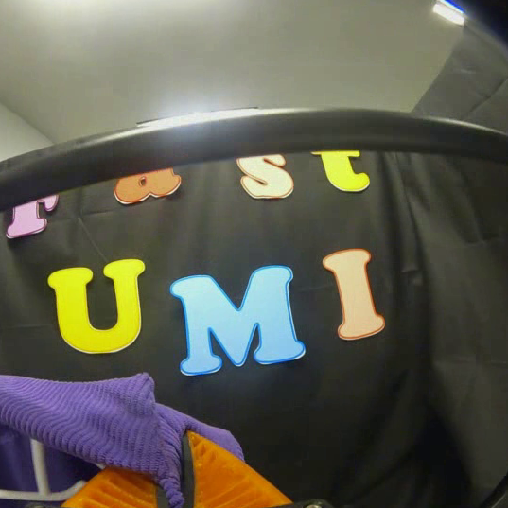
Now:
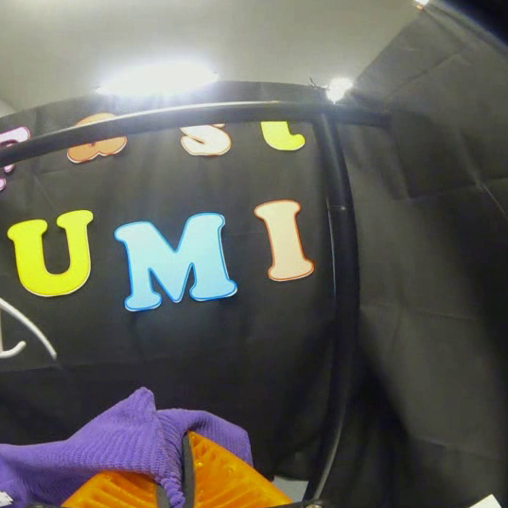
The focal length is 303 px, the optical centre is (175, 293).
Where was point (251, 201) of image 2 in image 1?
[318, 250]
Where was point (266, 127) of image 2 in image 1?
[328, 165]
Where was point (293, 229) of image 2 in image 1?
[364, 281]
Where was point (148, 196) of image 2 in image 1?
[207, 245]
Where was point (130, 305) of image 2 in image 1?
[186, 368]
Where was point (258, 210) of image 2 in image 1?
[327, 261]
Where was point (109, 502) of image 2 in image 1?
on the gripper
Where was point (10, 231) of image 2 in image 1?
[51, 278]
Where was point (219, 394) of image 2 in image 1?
[279, 456]
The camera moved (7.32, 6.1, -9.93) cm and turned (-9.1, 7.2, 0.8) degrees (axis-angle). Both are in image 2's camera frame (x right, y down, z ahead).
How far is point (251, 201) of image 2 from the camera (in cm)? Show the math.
Same point in image 1: (318, 250)
Lens distortion: too large to triangulate
Depth by eye ≈ 97.0 cm
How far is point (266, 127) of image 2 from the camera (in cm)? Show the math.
Same point in image 1: (328, 165)
Lens distortion: too large to triangulate
Depth by eye ≈ 96.9 cm
